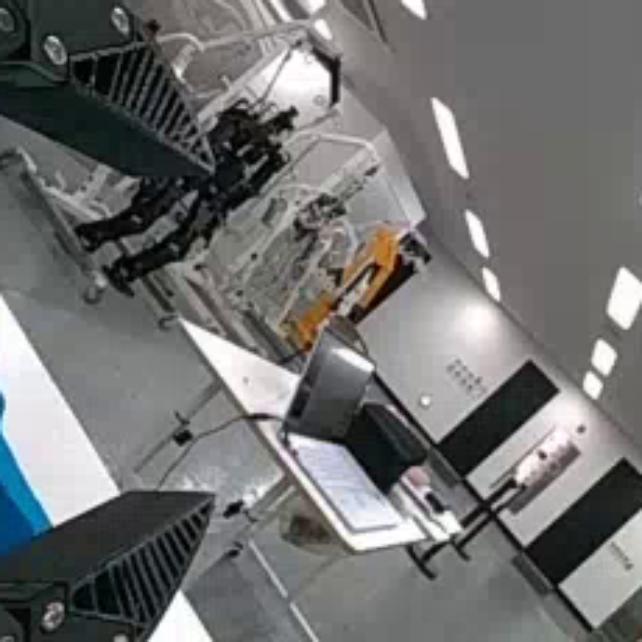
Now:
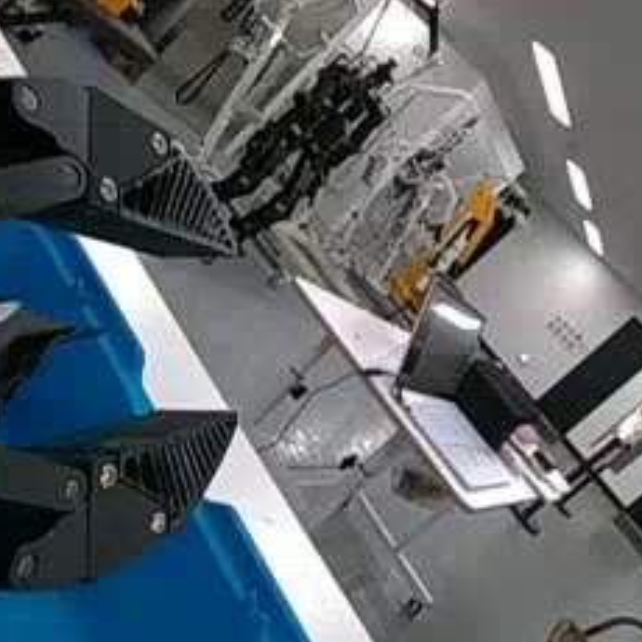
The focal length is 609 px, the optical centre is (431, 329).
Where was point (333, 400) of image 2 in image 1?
[219, 445]
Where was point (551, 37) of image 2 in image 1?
[449, 96]
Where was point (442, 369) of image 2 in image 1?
[330, 414]
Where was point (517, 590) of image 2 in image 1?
[414, 636]
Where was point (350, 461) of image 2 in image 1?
[235, 508]
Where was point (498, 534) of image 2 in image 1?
[395, 579]
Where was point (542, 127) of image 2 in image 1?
[442, 178]
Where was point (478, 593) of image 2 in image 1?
[374, 641]
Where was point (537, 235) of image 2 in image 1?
[437, 280]
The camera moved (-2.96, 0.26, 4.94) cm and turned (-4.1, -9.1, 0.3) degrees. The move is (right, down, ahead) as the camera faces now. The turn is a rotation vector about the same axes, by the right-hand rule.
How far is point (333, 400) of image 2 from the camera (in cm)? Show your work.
Match in image 1: (219, 445)
Lens distortion: small
Without the rotation = (219, 445) rotated by (4.1, 9.1, -0.3) degrees = (325, 397)
Shift in x = 325 - 333 = -8 px, too small to triangulate
Depth ≈ 321.6 cm
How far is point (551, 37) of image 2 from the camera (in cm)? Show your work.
Match in image 1: (449, 96)
Lens distortion: small
Without the rotation = (449, 96) rotated by (4.1, 9.1, -0.3) degrees = (548, 39)
Shift in x = 548 - 551 = -3 px, too small to triangulate
Depth ≈ 490.9 cm
